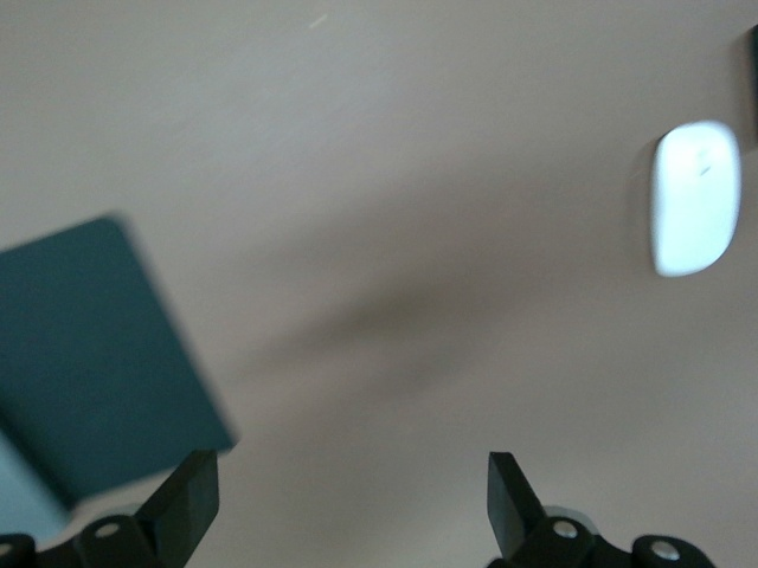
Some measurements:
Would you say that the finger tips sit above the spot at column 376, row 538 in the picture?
Yes.
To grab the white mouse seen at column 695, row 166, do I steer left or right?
For alignment with the white mouse seen at column 695, row 166, the direction of travel is right.
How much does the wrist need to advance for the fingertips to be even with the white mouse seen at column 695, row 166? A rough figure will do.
The approach-axis offset between the TCP and the white mouse seen at column 695, row 166 is 18 centimeters.
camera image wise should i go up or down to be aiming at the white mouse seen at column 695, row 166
In the gripper's camera frame, the direction toward the white mouse seen at column 695, row 166 is up.
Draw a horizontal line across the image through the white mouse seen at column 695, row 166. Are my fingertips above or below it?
In the image, the fingertips are below the white mouse seen at column 695, row 166.
